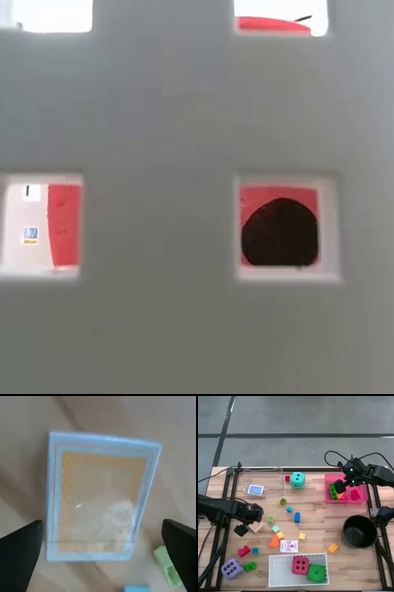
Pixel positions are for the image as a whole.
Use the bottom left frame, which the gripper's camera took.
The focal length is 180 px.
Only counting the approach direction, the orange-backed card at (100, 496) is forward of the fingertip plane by 0.6 inches.
